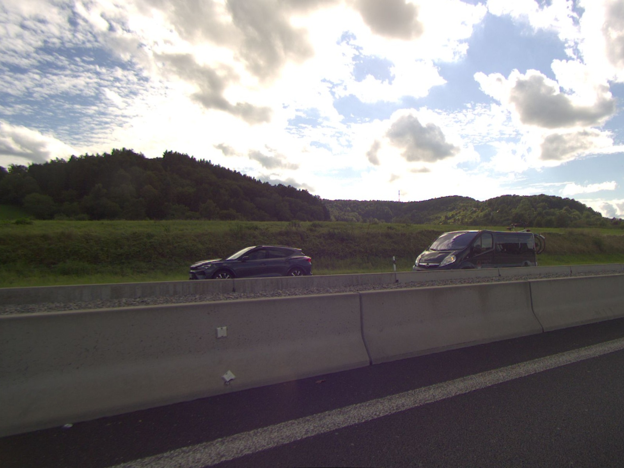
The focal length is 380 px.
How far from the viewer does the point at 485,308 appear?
5758mm

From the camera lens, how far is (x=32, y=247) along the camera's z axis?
19.8 meters

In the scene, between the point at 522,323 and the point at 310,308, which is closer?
the point at 310,308

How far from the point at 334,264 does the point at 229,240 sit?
11710mm

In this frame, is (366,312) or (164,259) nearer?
(366,312)

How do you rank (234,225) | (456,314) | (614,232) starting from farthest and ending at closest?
(614,232), (234,225), (456,314)

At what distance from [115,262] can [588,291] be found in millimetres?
20800

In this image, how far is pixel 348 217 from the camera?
38404mm

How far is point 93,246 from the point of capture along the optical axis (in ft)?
68.1

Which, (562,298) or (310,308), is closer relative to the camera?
(310,308)

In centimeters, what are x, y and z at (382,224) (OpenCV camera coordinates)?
(683, -93, 3684)

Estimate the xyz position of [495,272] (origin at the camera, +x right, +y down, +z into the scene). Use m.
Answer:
(4.79, 0.97, 9.76)

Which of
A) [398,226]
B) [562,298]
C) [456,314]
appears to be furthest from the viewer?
[398,226]

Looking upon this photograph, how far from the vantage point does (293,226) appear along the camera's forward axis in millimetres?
28657

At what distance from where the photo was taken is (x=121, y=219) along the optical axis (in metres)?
28.7

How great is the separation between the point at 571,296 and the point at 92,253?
2124 centimetres

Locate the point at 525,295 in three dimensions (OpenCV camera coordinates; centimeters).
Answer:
(360, 99, 627)

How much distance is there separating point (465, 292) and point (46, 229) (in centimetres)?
2234

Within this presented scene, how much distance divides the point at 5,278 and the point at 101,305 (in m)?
16.4

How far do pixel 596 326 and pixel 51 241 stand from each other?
23001 millimetres

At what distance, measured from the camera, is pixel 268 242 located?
25565mm

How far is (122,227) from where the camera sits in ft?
80.7

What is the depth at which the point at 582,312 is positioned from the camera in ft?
22.3
